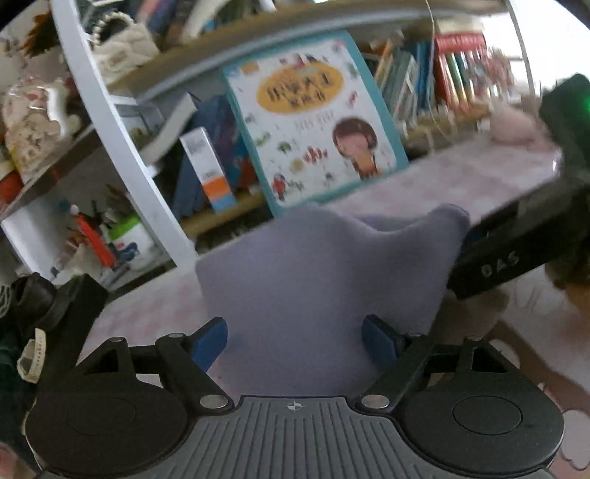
**Question:** Ranking the surface at <302, 50> and the surface at <204, 116> by distance from the camera, which comes out farther?
**Answer:** the surface at <204, 116>

**Question:** Estimate, in the real 3D scene, the distance from the surface at <302, 50> to the surface at <409, 145>. A rough figure will do.
**Answer:** 0.26 m

**Question:** How distant is the surface at <215, 167> from the surface at <140, 394>? A rough figure will do.
**Answer:** 0.41 m

**Question:** What depth does the camera see the surface at <140, 394> at? A rough figure will do.
**Answer:** 0.06 m

**Question:** Compute the depth of the surface at <214, 121> in camera coordinates. A rough figure will do.
**Answer:** 0.44 m

**Question:** what is distance of the surface at <148, 168> to the camera
A rough figure will do.
**Answer:** 0.39 m

**Question:** Tell me how far into the scene the surface at <215, 167> sits, measured from the camera. A rough figure will do.
**Answer:** 0.42 m

**Question:** Estimate the true distance between the surface at <214, 121> and the surface at <148, 168>. A rough figure will do.
**Answer:** 0.14 m

